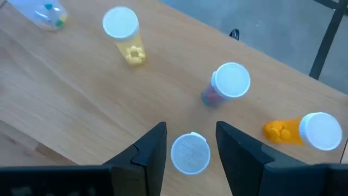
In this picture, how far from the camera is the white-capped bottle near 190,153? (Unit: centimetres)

11.6

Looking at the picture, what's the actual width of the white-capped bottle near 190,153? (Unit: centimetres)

2.7

